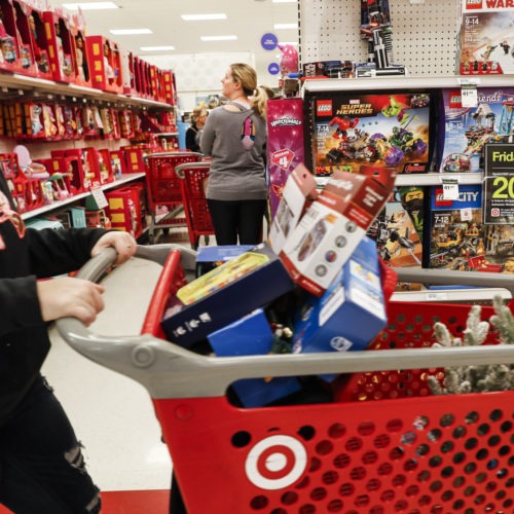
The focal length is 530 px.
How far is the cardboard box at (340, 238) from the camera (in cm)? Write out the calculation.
Endpoints: (388, 168), (304, 289)
True size ~ 21.4 cm
Size in pixels = sqrt((388 - 304)**2 + (289 - 168)**2) = 147 px
Depth = focal length * true size / size in pixels = 530 * 21.4 / 147 = 77.2 cm
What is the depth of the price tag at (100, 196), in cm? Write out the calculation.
Endpoints: (94, 186), (104, 208)
True size ~ 20.2 cm
Size in pixels = sqrt((104 - 94)**2 + (208 - 186)**2) = 24 px
Depth = focal length * true size / size in pixels = 530 * 20.2 / 24 = 446.1 cm
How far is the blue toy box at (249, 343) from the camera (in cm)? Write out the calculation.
Endpoints: (235, 321), (275, 402)
True size ~ 13.5 cm
Size in pixels = sqrt((275 - 235)**2 + (402 - 321)**2) = 90 px
Depth = focal length * true size / size in pixels = 530 * 13.5 / 90 = 79.5 cm
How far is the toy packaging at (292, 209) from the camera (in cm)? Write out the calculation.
Endpoints: (309, 171), (268, 243)
True size ~ 13.7 cm
Size in pixels = sqrt((309 - 268)**2 + (243 - 171)**2) = 83 px
Depth = focal length * true size / size in pixels = 530 * 13.7 / 83 = 87.5 cm
